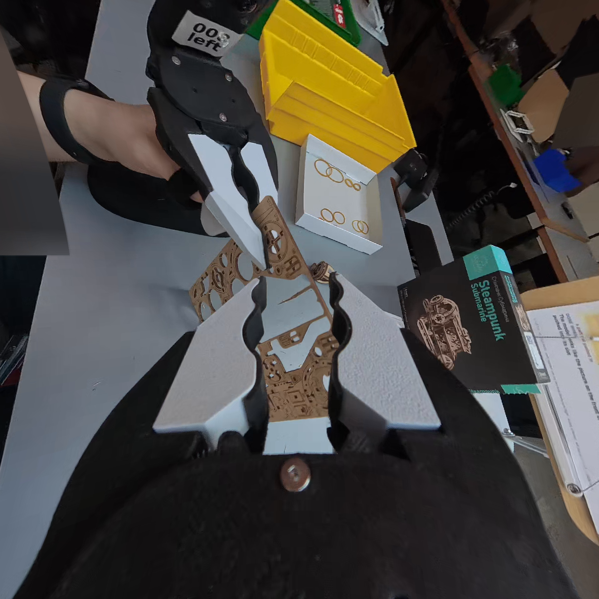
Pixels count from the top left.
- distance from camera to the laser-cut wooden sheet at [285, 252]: 18.2 cm
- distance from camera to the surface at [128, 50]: 36.8 cm
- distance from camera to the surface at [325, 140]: 48.1 cm
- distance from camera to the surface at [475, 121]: 194.4 cm
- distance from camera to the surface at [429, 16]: 224.0 cm
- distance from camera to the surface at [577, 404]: 34.3 cm
